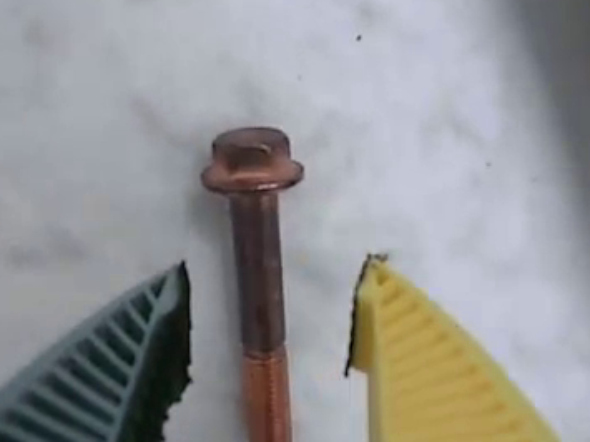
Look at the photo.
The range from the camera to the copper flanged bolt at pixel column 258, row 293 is 0.154 metres.
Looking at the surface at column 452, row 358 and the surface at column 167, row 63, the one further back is the surface at column 167, row 63.
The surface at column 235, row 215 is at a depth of 0.149 metres.
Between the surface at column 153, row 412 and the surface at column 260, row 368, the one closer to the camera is the surface at column 153, row 412.
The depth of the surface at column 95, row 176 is 0.154 metres.
